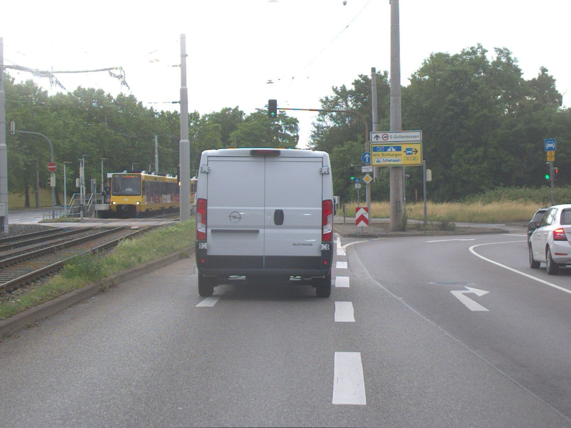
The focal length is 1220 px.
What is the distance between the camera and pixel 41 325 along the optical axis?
14.1m

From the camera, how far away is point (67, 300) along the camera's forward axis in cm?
1624

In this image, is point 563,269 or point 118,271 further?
point 563,269

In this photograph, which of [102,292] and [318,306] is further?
[102,292]

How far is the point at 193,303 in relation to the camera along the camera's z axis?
17564 millimetres

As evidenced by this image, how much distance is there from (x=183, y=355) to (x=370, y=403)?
3.01 m

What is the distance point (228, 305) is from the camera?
17478mm

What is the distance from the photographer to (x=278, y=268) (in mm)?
17195

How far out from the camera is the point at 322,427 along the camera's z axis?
8199 millimetres

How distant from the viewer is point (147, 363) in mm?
11097

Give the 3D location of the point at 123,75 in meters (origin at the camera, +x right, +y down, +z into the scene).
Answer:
(-6.73, -5.71, 50.60)

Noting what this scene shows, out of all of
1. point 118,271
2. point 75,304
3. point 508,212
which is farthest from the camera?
point 508,212

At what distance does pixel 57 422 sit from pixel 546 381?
13.9 feet

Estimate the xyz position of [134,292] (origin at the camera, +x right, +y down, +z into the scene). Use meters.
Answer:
(-2.42, 1.25, 19.61)

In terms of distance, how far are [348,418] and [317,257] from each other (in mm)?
8707

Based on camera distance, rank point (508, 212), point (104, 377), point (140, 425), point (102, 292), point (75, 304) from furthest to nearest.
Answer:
point (508, 212), point (102, 292), point (75, 304), point (104, 377), point (140, 425)

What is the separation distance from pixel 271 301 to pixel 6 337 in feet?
20.4

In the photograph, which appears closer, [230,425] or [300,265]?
[230,425]

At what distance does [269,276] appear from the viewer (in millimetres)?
17159

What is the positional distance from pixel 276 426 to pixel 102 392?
1.81 meters

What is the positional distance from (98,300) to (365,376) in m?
8.15

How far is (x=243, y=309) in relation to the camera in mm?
17024

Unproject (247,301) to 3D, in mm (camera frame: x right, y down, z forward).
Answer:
(-568, 1284, 18109)
